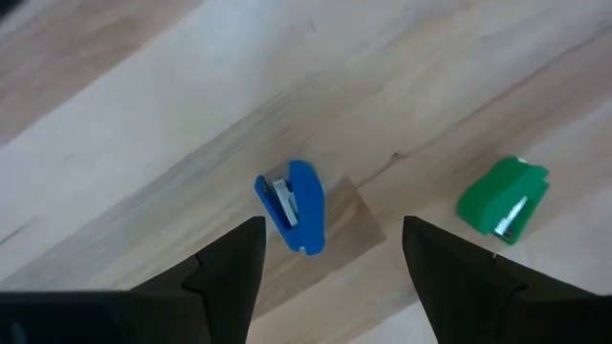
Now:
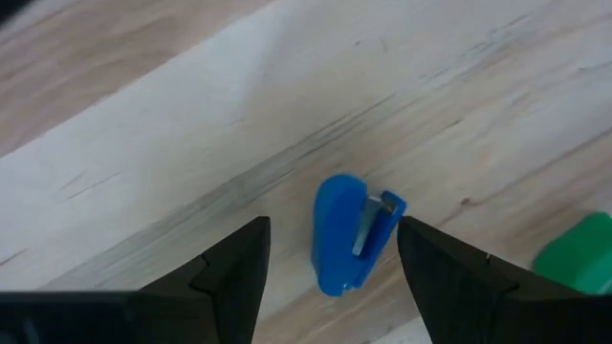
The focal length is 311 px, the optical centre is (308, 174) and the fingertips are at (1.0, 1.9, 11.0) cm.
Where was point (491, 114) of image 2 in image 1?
[410, 79]
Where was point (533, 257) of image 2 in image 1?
[457, 199]
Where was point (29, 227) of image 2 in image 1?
[34, 200]
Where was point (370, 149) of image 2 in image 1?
[310, 115]
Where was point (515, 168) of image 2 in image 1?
[436, 124]
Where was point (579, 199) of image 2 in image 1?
[493, 146]
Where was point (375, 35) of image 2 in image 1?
[304, 19]
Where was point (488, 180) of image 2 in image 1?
[413, 135]
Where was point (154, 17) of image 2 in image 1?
[117, 16]
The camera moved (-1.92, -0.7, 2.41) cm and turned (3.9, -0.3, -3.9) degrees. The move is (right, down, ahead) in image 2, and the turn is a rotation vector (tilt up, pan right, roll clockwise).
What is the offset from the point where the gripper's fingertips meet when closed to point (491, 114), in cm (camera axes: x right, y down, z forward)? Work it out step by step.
Match in image 1: (410, 79)
Lens distortion: small
With the camera's turn undone = (410, 79) rotated by (-3.9, 0.3, 3.9) degrees = (415, 109)
Shift in x = 415 - 491 = -76 px
Pixels from centre = 415 - 308 = 107 px
Depth = (focal length × move right - pixels from centre × move ahead) / shift = (311 × (-1.92) - 107 × 2.41) / (-76) = (-597.12 - 257.87) / (-76) = -854.99 / (-76) = 11.2 cm
Right of the camera = (x - centre x) × depth / focal length = (491 - 308) × 11.2 / 311 = 6.6 cm
Down from the camera = (y - centre y) × depth / focal length = (114 - 174) × 11.2 / 311 = -2.2 cm
From the fingertips = (right, down, depth) - fingertips = (6.6, -2.2, 11.2) - (1.0, 1.9, 11.0) = (5.6, -4.1, 0.2) cm
Would the fingertips close on that exact spot? no
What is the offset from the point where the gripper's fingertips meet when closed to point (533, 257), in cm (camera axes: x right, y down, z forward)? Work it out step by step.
Match in image 1: (457, 199)
Lens distortion: small
With the camera's turn undone = (457, 199) rotated by (-3.9, 0.3, 3.9) degrees = (458, 231)
Shift in x = 458 - 533 = -75 px
Pixels from centre = 458 - 308 = 150 px
Depth = (focal length × move right - pixels from centre × move ahead) / shift = (311 × (-1.92) - 150 × 2.41) / (-75) = (-597.12 - 361.5) / (-75) = -958.62 / (-75) = 12.8 cm
Right of the camera ≈ 9.4 cm
Down from the camera ≈ 3.5 cm
From the fingertips = (right, down, depth) - fingertips = (9.4, 3.5, 12.8) - (1.0, 1.9, 11.0) = (8.4, 1.6, 1.8) cm
Would the fingertips close on that exact spot? no
